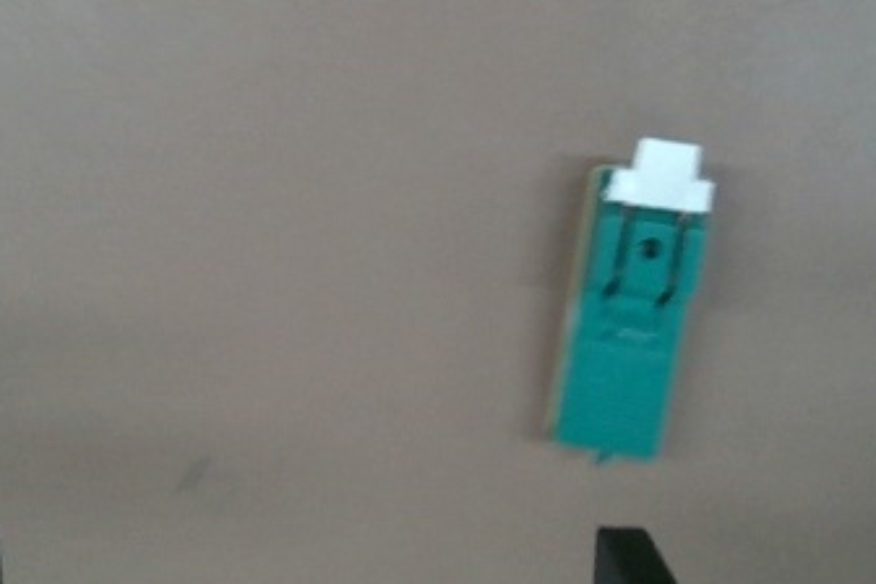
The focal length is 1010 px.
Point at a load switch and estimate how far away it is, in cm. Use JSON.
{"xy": [640, 308], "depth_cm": 41.9}
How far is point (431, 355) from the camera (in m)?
0.463
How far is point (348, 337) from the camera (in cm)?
46.7
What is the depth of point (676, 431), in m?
0.453
